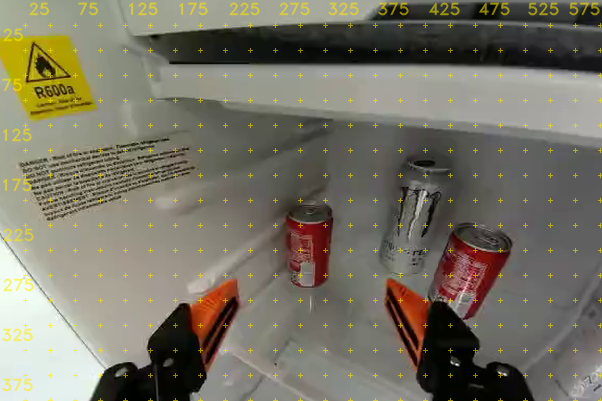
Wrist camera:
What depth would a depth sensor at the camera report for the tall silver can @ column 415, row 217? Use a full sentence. The tall silver can @ column 415, row 217 sits 302 millimetres from the camera.
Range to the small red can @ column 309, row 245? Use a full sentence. In camera coordinates, the small red can @ column 309, row 245 has a depth of 294 millimetres.
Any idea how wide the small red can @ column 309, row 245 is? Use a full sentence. The real-world width of the small red can @ column 309, row 245 is close to 52 millimetres.
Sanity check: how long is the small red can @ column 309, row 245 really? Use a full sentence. In the real world, the longest dimension of the small red can @ column 309, row 245 is about 108 millimetres.
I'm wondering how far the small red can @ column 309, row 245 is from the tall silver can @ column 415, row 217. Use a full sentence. Between the tall silver can @ column 415, row 217 and the small red can @ column 309, row 245, the distance is 132 millimetres.
